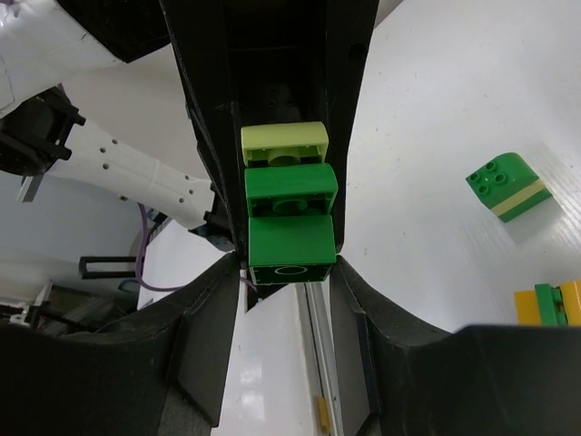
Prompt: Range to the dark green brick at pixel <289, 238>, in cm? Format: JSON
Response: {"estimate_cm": 13.1}

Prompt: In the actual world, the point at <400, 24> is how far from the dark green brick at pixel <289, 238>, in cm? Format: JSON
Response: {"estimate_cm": 58.3}

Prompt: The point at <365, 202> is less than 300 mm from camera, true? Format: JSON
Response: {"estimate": false}

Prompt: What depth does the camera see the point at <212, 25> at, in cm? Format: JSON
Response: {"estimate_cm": 12.2}

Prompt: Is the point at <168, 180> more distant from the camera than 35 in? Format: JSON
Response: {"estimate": false}

